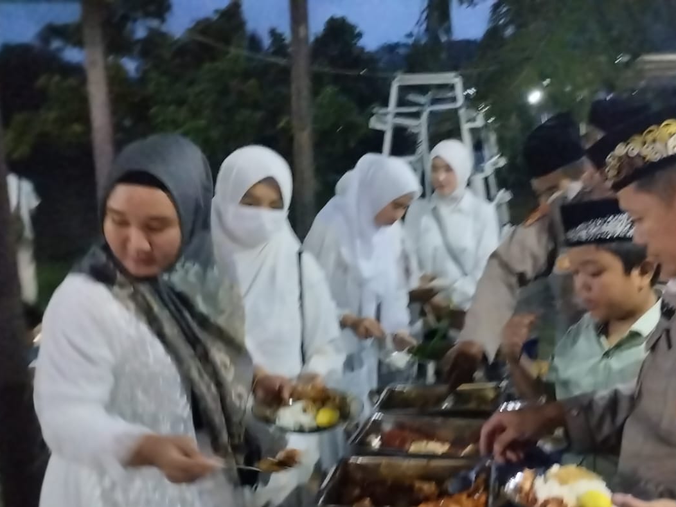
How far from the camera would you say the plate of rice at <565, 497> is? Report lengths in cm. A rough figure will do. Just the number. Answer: 191
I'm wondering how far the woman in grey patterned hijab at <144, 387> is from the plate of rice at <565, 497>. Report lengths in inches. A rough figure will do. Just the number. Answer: 29
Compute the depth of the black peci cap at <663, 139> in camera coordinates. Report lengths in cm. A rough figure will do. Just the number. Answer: 187
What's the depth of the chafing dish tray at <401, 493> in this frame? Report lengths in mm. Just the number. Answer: 2324
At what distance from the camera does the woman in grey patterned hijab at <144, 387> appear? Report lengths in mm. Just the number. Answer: 1931
